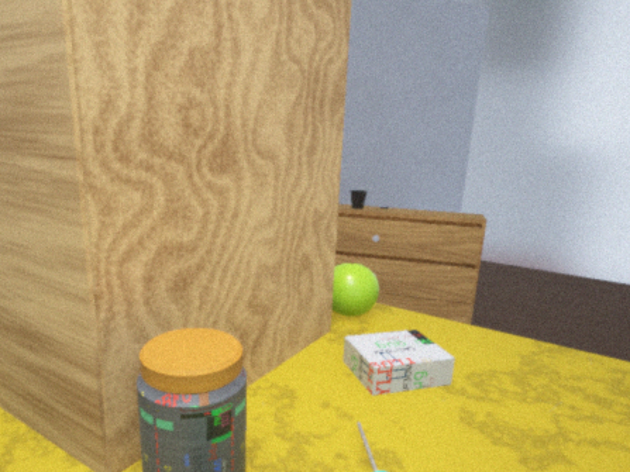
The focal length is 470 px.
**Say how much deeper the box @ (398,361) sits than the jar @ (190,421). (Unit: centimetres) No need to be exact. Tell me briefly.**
That's about 19cm.

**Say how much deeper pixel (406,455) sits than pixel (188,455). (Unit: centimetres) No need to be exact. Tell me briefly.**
That's about 10cm.

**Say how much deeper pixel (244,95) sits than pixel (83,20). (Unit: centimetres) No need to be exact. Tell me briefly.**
That's about 12cm.

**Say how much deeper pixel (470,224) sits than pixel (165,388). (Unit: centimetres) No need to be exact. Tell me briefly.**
That's about 190cm.

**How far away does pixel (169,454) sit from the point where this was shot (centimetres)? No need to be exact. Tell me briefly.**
Close to 25cm.

